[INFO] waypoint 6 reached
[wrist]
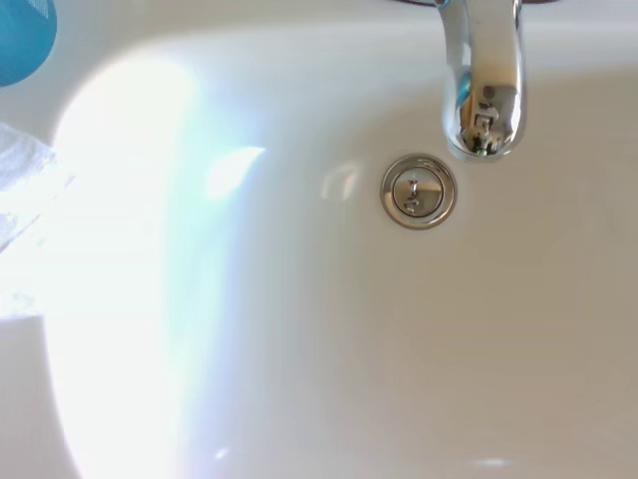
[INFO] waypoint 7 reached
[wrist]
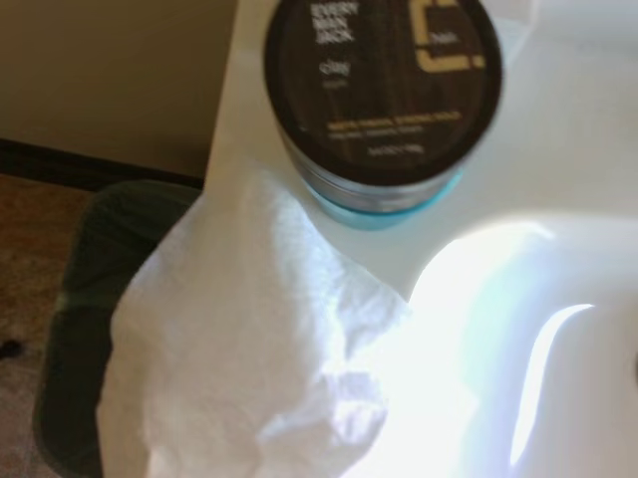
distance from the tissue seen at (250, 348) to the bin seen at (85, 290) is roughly fifty-nine centimetres
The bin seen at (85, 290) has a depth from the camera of seventy-eight centimetres.
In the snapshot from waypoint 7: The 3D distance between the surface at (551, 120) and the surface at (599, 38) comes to five centimetres.
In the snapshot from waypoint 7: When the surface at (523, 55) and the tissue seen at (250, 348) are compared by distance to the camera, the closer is the tissue seen at (250, 348).
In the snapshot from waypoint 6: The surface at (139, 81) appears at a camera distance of thirty-one centimetres.
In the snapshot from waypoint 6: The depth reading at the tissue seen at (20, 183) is twenty-nine centimetres.
